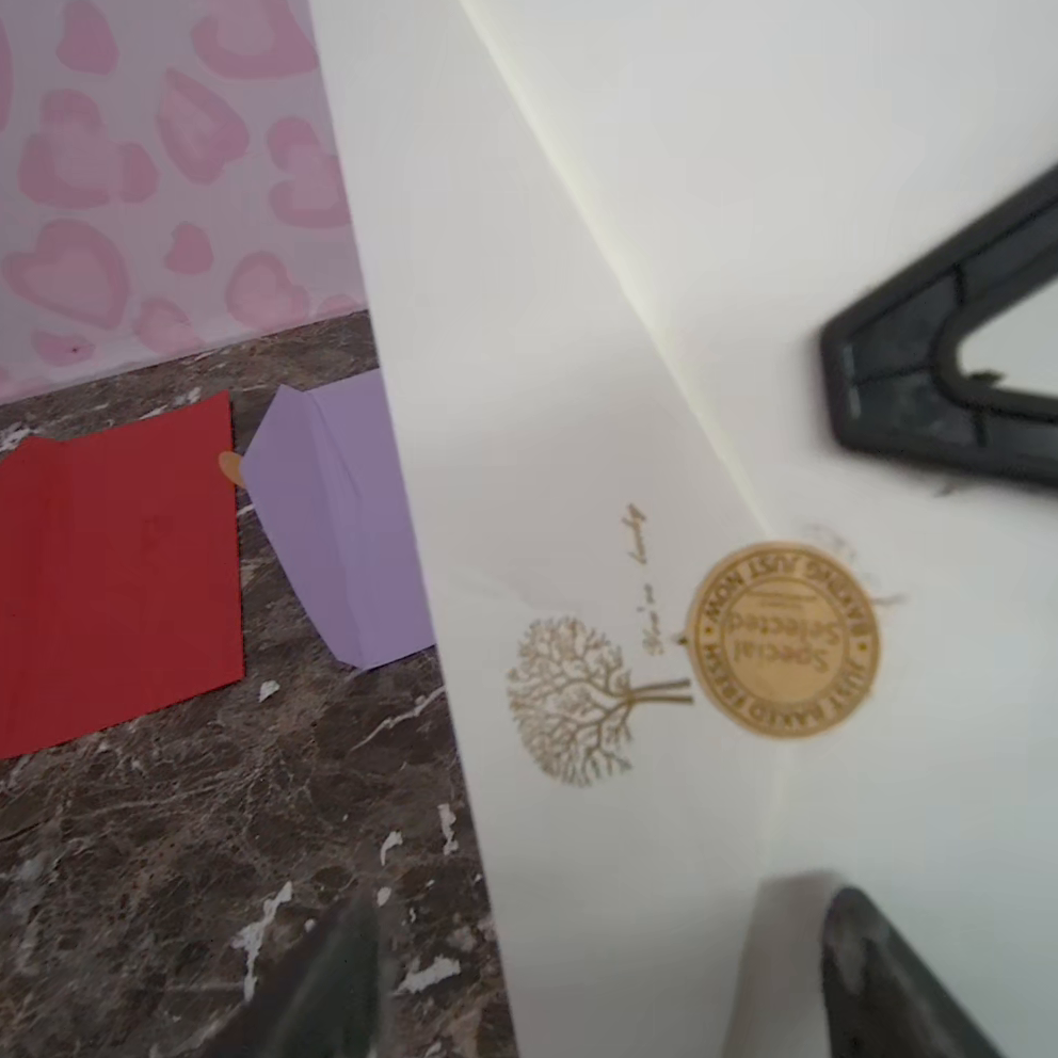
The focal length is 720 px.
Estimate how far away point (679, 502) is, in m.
0.096
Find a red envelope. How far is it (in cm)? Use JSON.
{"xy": [75, 579], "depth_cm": 39.4}
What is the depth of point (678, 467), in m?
0.096
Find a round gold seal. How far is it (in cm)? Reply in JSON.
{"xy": [785, 637], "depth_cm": 9.3}
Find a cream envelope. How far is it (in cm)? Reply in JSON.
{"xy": [678, 94], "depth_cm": 9.2}
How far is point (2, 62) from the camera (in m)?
0.405
